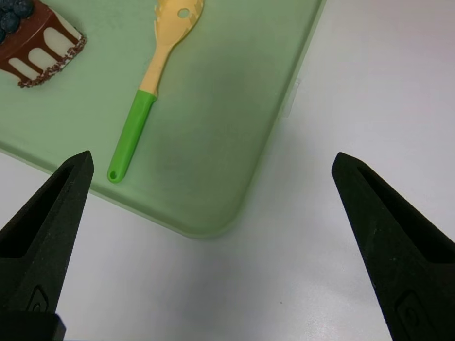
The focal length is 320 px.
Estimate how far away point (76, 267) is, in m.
0.27
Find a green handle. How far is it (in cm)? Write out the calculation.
Pixel: (144, 98)
Opposite edges: (111, 182), (147, 92)
Span in pixels = sqrt((147 - 111)^2 + (182 - 92)^2) = 97 px
Actual span: about 7.8 cm
Depth = focal length * actual span / span in pixels = 320 * 7.8 / 97 = 25.7 cm
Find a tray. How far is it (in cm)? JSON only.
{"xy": [234, 62], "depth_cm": 24.9}
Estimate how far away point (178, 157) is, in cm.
25.3
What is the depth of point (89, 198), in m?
0.27
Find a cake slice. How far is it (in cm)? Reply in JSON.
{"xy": [36, 42], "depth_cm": 25.3}
